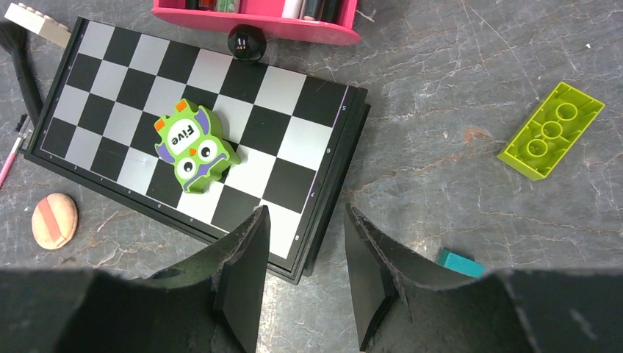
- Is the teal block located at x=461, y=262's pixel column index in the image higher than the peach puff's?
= yes
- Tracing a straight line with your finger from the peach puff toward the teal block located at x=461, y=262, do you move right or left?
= right
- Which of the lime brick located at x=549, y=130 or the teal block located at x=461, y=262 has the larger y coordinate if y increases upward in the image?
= the lime brick
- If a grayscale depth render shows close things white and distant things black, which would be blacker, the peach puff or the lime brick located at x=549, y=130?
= the peach puff
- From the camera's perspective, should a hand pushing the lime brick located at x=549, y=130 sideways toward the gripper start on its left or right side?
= right
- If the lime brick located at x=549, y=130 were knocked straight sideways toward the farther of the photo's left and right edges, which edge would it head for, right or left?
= left
